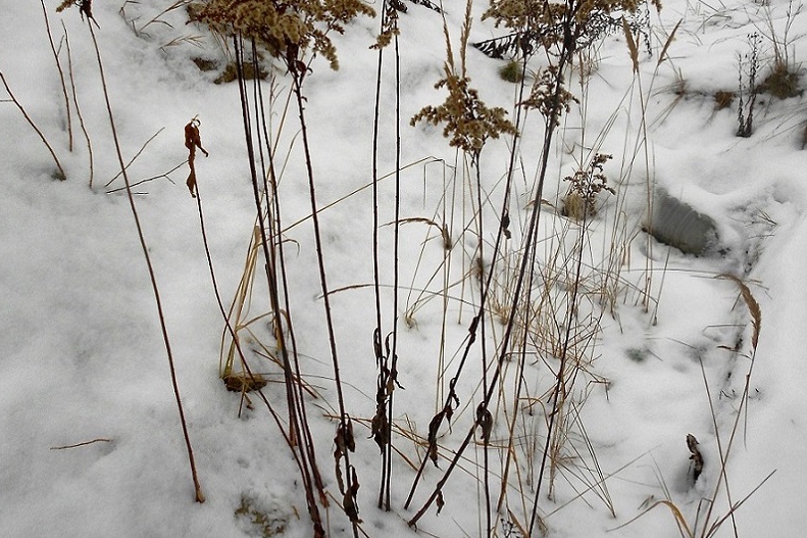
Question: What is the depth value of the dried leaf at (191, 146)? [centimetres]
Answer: 87 cm

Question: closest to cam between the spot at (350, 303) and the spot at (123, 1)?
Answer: the spot at (350, 303)

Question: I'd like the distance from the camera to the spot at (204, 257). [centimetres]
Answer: 133 cm

